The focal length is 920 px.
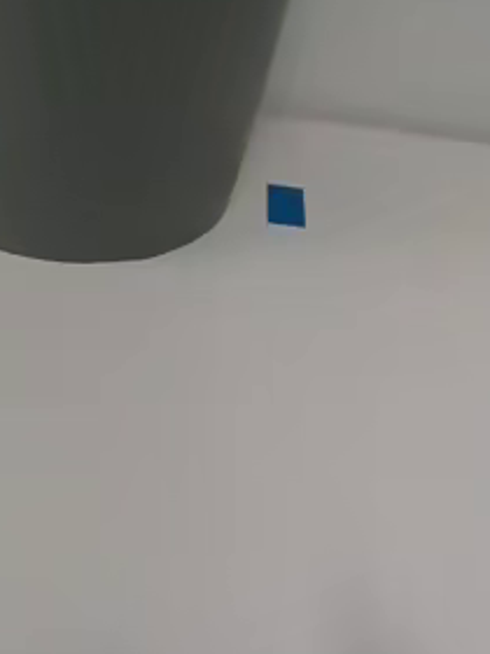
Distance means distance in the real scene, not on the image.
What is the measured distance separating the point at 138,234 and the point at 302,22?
0.19 meters

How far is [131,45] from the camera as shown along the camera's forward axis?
325mm

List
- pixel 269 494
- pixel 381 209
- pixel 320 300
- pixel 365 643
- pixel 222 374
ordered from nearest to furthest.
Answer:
pixel 365 643 → pixel 269 494 → pixel 222 374 → pixel 320 300 → pixel 381 209

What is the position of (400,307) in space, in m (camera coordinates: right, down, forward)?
(0.067, -0.009, 0.404)

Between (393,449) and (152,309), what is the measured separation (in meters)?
0.11

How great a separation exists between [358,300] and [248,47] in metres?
0.12

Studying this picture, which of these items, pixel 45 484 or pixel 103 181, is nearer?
pixel 45 484

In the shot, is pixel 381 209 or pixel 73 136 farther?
pixel 381 209

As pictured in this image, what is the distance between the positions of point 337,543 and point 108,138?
0.562 ft

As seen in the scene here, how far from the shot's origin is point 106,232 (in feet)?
1.25

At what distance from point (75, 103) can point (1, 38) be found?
36 millimetres

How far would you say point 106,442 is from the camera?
0.31 m

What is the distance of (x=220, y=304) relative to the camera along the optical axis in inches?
15.10

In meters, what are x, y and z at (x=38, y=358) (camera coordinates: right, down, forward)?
(-0.077, 0.011, 0.339)

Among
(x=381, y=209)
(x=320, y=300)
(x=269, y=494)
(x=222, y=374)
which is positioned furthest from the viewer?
(x=381, y=209)

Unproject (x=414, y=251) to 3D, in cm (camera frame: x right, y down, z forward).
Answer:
(8.1, -3.7, 44.3)

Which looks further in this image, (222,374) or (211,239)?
(211,239)

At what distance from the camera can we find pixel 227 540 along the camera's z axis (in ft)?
0.95

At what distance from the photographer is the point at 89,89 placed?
1.096 feet

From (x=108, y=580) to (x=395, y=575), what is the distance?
8.8cm

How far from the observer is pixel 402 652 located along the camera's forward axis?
0.886ft

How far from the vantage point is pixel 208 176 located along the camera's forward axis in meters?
0.39

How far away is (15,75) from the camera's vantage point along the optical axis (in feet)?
1.08
